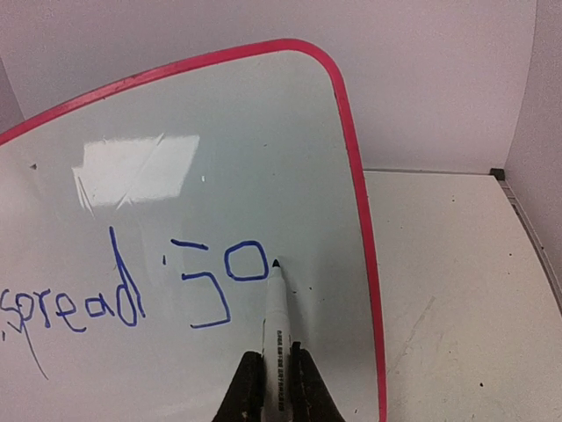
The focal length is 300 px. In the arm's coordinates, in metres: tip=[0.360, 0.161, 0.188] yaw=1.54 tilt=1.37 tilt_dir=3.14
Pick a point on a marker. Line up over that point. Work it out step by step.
Marker: pixel (277, 409)
Going straight down, the gripper lands at: (281, 363)
Error right in the picture ≈ 0.001 m
Error up in the picture ≈ -0.020 m
Picture right, in the arm's axes = (cos(yaw), sin(yaw)) = (cos(1.54), sin(1.54)) = (0.031, 1.000)
Picture up, in the arm's axes = (-sin(yaw), cos(yaw)) = (-1.000, 0.031)
Move = error right × picture right + error up × picture up = 0.001 × (0.031, 1.000) + (-0.020) × (-1.000, 0.031) = (0.020, 0.000) m
Target = tip + move = (0.360, 0.161) + (0.020, 0.000) = (0.380, 0.161) m
Distance to move = √(0.020² + 0.000²) = 0.02000 m
Lined up to begin with (within 0.02 m)? 0.02000 ≥ 0.02, so no
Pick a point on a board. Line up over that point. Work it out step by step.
Board: pixel (154, 193)
Going straight down, the gripper lands at: (281, 363)
Error right in the picture ≈ -0.053 m
Error up in the picture ≈ 0.067 m
Picture right, in the arm's axes = (cos(yaw), sin(yaw)) = (cos(1.54), sin(1.54)) = (0.031, 1.000)
Picture up, in the arm's axes = (-sin(yaw), cos(yaw)) = (-1.000, 0.031)
Move = error right × picture right + error up × picture up = -0.053 × (0.031, 1.000) + 0.067 × (-1.000, 0.031) = (-0.069, -0.051) m
Target = tip + move = (0.360, 0.161) + (-0.069, -0.051) = (0.291, 0.110) m
Distance to move = √((-0.069)² + (-0.051)²) = 0.086 m
Lined up to begin with (within 0.02 m)? 0.086 ≥ 0.02, so no
